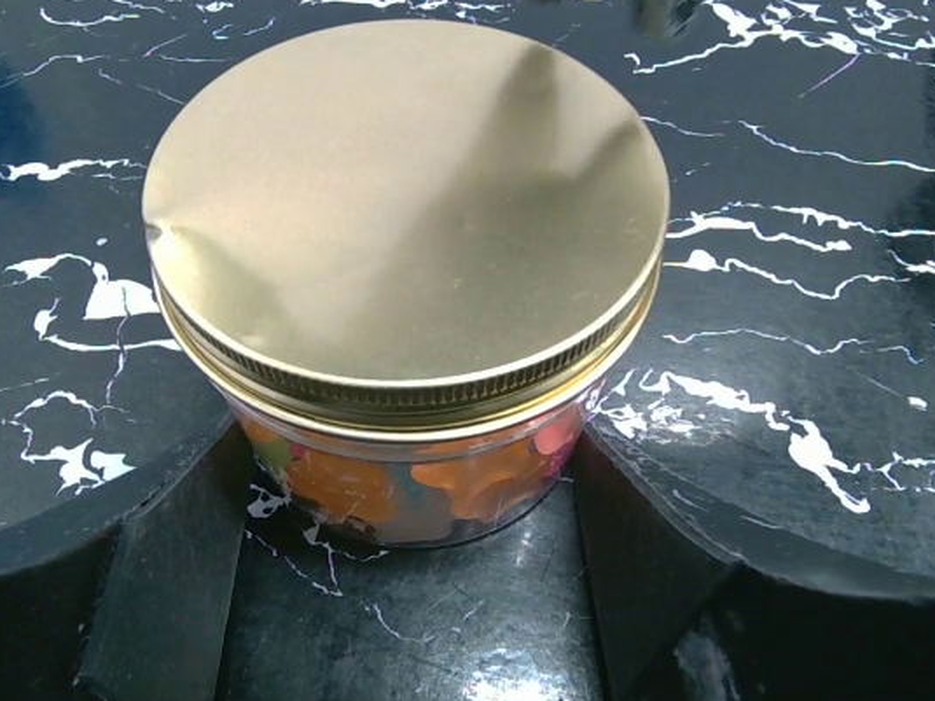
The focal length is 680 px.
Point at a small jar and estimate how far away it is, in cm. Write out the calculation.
Pixel: (404, 217)
Edge pixels: (165, 136), (604, 375)
Span in pixels = sqrt((604 - 165)**2 + (375 - 136)**2) = 500 px
Actual span ~ 7.9 cm
Distance = focal length * actual span / span in pixels = 680 * 7.9 / 500 = 10.7 cm
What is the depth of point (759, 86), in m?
0.22
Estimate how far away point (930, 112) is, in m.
0.21
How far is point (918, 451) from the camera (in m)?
0.15
